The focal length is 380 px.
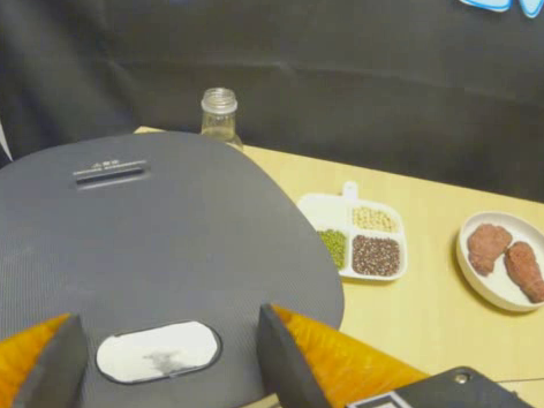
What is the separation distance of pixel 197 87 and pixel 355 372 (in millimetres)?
661

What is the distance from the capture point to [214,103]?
0.437 m

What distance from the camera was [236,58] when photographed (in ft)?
2.025

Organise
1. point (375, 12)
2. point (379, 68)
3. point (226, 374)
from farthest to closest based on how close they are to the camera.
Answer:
point (379, 68)
point (375, 12)
point (226, 374)

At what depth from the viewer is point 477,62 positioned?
56.5 centimetres

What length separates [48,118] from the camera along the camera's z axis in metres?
0.730

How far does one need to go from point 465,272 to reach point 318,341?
0.447 m

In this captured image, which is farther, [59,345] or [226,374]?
[226,374]

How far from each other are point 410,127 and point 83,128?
2.329ft

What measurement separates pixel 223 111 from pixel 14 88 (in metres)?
0.607

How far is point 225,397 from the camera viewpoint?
155 millimetres

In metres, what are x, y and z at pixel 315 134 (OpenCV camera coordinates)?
(0.087, -0.149, 0.701)

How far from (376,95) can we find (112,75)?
52.9 cm

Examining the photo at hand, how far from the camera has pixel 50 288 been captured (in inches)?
7.10

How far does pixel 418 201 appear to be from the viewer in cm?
64.1

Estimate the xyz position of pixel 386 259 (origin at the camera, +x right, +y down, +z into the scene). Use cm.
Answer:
(16.6, 9.1, 50.3)

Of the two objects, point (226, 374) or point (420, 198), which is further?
point (420, 198)

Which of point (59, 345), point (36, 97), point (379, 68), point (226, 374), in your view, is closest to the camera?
point (59, 345)

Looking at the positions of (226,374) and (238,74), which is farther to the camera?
(238,74)

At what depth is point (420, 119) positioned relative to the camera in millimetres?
654

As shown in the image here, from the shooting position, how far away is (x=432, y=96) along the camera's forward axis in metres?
0.621

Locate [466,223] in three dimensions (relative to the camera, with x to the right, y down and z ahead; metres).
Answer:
(0.334, 0.045, 0.565)

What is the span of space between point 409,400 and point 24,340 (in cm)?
13.5
